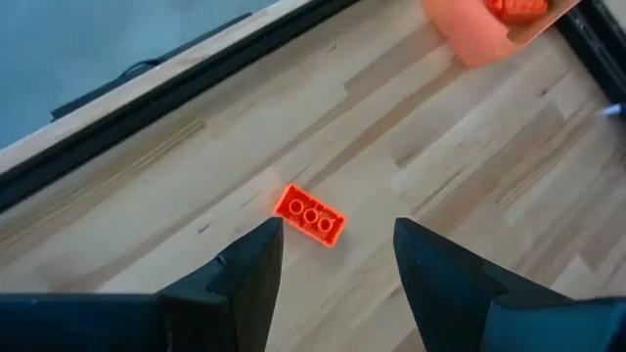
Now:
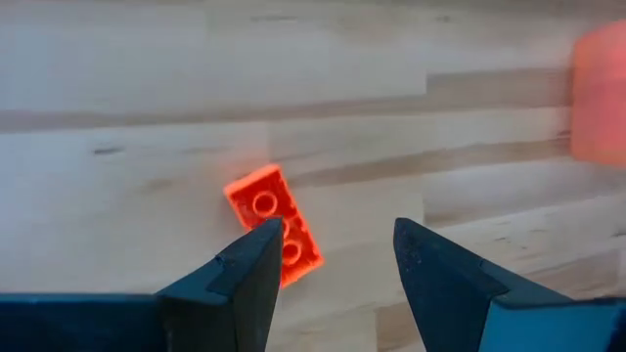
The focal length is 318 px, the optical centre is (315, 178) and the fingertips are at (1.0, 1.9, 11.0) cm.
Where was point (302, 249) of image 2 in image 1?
[332, 220]
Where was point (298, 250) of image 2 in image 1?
[330, 222]
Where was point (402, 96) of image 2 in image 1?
[337, 104]
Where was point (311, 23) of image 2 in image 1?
[266, 101]
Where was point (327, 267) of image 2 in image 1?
[354, 224]
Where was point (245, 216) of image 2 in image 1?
[291, 218]
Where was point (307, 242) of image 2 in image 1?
[332, 213]
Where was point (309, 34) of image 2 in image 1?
[268, 107]
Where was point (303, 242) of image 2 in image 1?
[330, 216]
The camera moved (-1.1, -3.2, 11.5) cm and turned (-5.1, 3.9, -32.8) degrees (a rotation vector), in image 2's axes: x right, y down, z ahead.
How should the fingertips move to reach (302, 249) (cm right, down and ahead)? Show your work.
Same point in image 1: (332, 220)
Lens distortion: small
Corrected for the turn = (332, 220) rotated by (5.1, -3.9, 32.8) degrees = (294, 189)
Disparity in y = 189 - 249 = -60 px
Pixels from centre = 189 - 178 = 11 px
Depth = (focal length * move down - pixels from centre * move ahead) / disparity = (318 * (-3.2) - 11 * 11.5) / (-60) = (-1017.6 - 126.5) / (-60) = -1144.1 / (-60) = 19.1 cm
Right of the camera = (x - centre x) * depth / focal length = (302 - 315) * 19.1 / 318 = -0.8 cm
Down from the camera = (y - centre y) * depth / focal length = (249 - 178) * 19.1 / 318 = 4.3 cm
From the fingertips = (right, down, depth) - fingertips = (-0.8, 4.3, 19.1) - (1.0, 1.9, 11.0) = (-1.8, 2.4, 8.1) cm
Between the fingers? no
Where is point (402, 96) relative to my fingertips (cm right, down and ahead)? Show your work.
Same point in image 1: (337, 104)
Lens distortion: small
Corrected for the turn = (337, 104) rotated by (5.1, -3.9, 32.8) degrees = (362, 94)
Disparity in x = 362 - 402 = -40 px
Pixels from centre = 362 - 315 = 47 px
Depth = (focal length * move right - pixels from centre * move ahead) / disparity = (318 * (-1.1) - 47 * 11.5) / (-40) = (-349.8 - 540.5) / (-40) = -890.3 / (-40) = 22.3 cm
Right of the camera = (x - centre x) * depth / focal length = (402 - 315) * 22.3 / 318 = 6.1 cm
Down from the camera = (y - centre y) * depth / focal length = (96 - 178) * 22.3 / 318 = -5.8 cm
From the fingertips = (right, down, depth) - fingertips = (6.1, -5.8, 22.3) - (1.0, 1.9, 11.0) = (5.1, -7.7, 11.3) cm
Between the fingers? no
